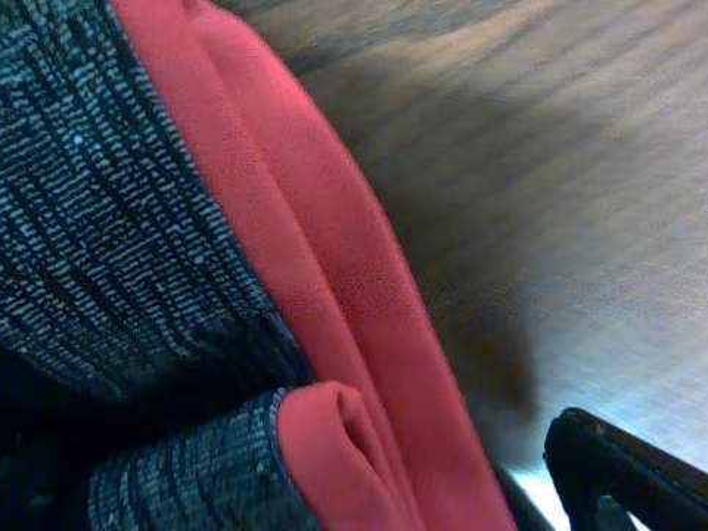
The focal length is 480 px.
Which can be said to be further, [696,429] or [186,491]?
[696,429]

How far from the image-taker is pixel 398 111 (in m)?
0.101

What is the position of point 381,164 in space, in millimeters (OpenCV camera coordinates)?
(6, -21, 102)

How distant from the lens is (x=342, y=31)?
10.0cm

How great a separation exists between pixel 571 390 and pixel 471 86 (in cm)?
6.8

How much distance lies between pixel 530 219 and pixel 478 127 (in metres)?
0.022

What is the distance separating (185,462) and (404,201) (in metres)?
0.065

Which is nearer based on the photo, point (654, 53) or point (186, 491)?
point (186, 491)

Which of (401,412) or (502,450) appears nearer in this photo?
(401,412)

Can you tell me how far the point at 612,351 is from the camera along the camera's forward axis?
0.106m

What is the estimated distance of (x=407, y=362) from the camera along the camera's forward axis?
0.087 m

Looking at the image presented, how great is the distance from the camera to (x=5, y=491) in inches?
2.66

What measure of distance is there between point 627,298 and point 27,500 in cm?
11.9

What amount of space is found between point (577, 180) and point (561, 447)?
5.4 cm

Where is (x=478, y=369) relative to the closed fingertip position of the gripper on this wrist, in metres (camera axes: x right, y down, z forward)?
(0.035, -0.011, 0.012)

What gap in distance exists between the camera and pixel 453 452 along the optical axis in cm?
8.9

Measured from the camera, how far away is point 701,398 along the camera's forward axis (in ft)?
0.351

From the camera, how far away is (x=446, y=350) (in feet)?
0.348

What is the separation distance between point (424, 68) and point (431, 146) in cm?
1.6

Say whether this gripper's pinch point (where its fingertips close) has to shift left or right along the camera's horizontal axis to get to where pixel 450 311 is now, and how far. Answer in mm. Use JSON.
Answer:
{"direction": "right", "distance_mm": 28}

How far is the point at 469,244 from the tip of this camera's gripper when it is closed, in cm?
5.1

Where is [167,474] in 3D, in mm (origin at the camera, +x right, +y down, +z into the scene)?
(-29, 33, 72)

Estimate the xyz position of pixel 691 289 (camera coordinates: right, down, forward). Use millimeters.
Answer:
(71, 5, 105)

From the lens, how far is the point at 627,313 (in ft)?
0.346
